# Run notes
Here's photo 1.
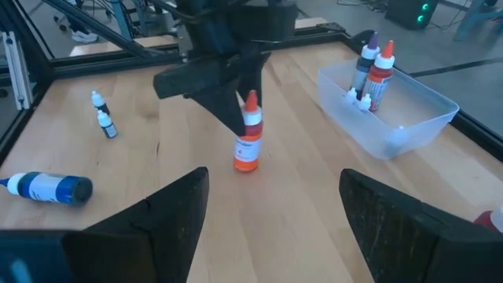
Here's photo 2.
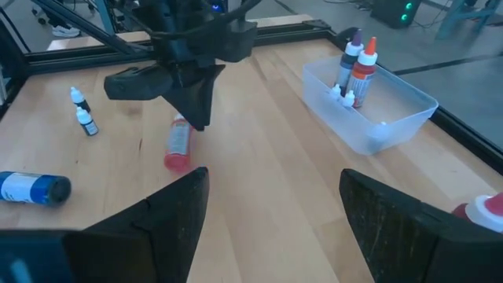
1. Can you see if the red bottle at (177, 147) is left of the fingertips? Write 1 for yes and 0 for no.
1
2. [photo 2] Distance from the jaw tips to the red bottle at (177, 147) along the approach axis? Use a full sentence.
Along the tool axis, the red bottle at (177, 147) sits beyond the tool tip by 22.9 centimetres.
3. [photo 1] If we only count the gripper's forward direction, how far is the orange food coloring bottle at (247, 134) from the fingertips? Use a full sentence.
Depth-wise, along the approach, the orange food coloring bottle at (247, 134) lies in front of the fingers by 21.1 centimetres.
